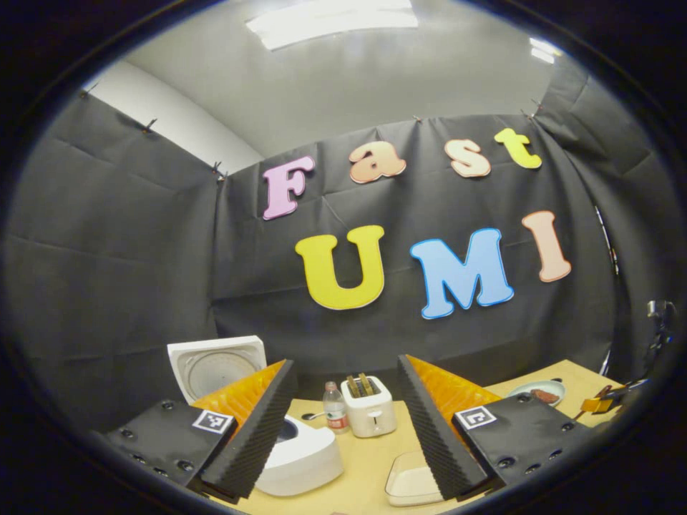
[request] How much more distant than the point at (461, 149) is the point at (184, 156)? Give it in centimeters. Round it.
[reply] Roughly 14 centimetres.
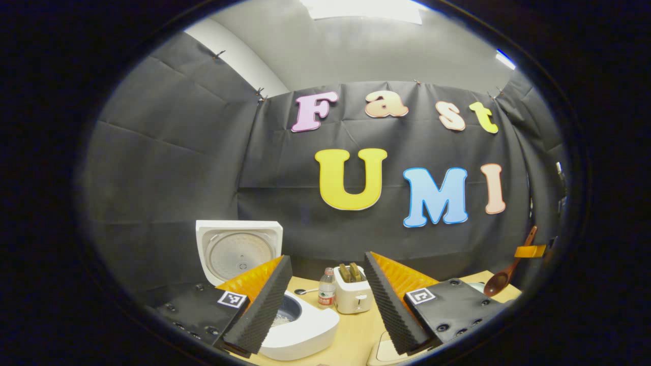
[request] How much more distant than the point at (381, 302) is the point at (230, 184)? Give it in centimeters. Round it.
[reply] Roughly 81 centimetres.
